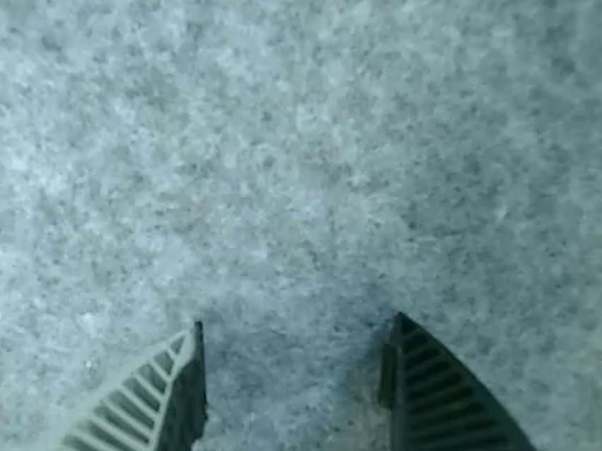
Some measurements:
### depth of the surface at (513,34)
4.3 in

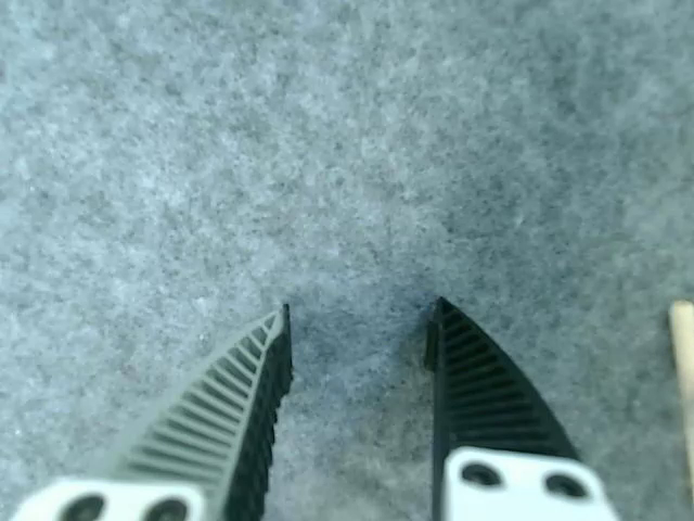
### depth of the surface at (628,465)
5.3 in

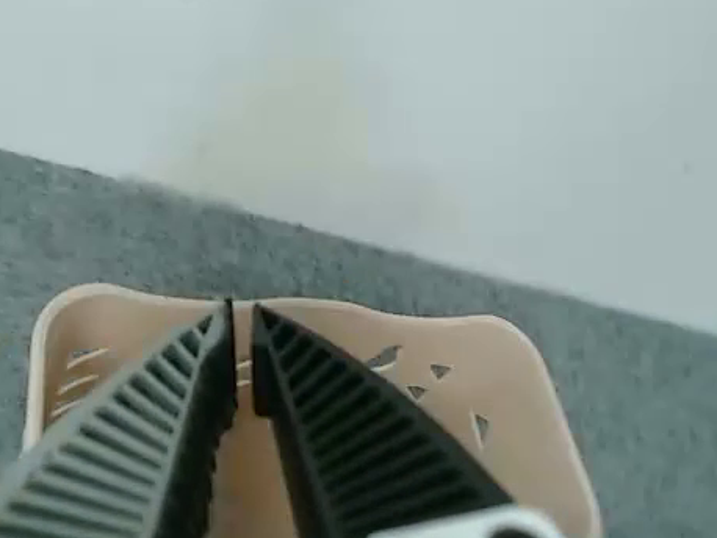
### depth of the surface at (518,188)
16.1 in

